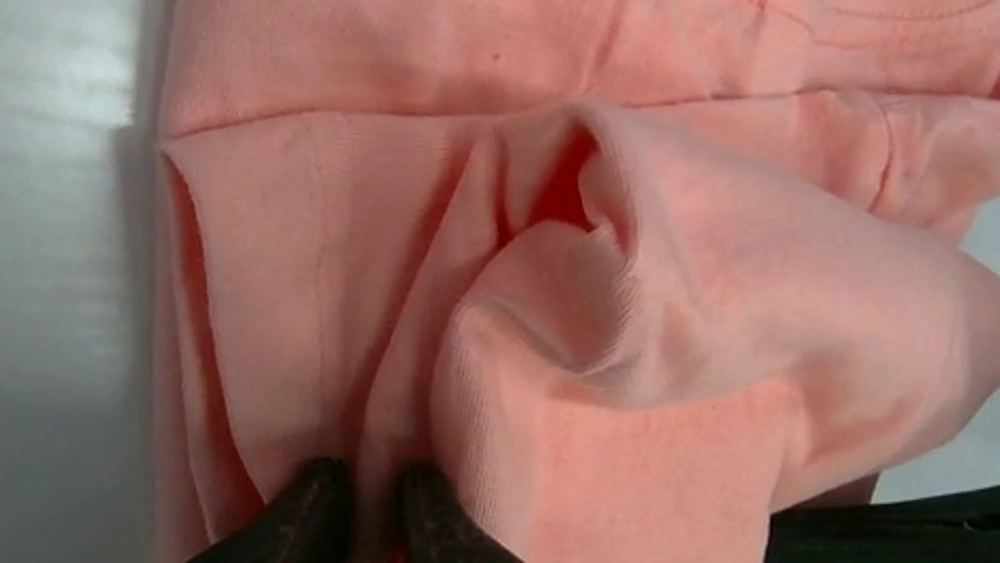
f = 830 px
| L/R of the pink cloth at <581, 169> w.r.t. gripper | right |
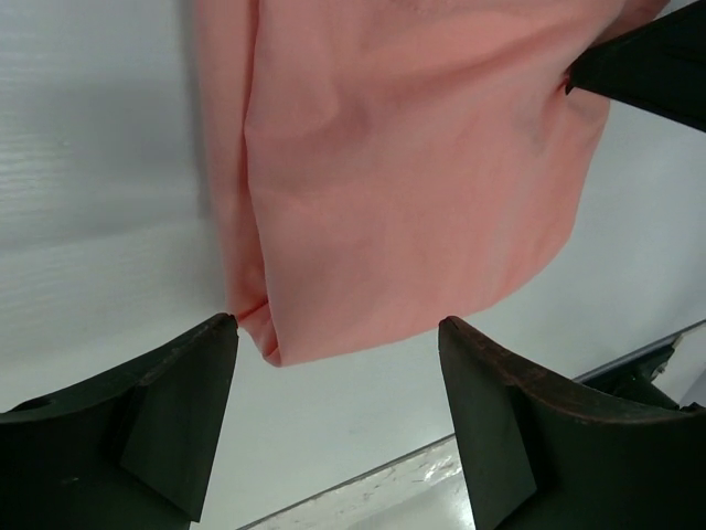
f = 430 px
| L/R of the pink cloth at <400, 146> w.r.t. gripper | right |
